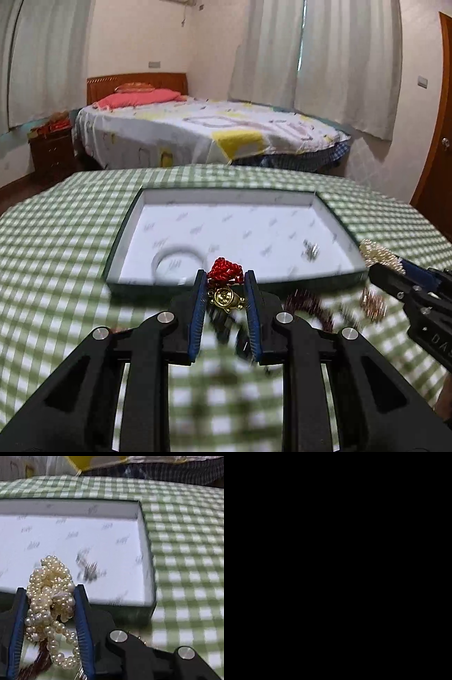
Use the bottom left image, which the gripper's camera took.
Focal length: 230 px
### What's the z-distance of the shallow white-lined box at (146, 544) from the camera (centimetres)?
The camera is 27.8 centimetres from the shallow white-lined box at (146, 544).

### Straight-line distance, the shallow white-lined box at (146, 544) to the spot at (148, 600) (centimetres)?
About 7.6 centimetres, straight-line.

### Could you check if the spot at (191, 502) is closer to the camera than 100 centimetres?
yep

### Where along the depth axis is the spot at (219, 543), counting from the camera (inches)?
I'd estimate 13.6 inches.

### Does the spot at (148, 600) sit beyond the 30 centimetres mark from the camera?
nope

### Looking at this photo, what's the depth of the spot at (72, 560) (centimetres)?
Around 29.2 centimetres.

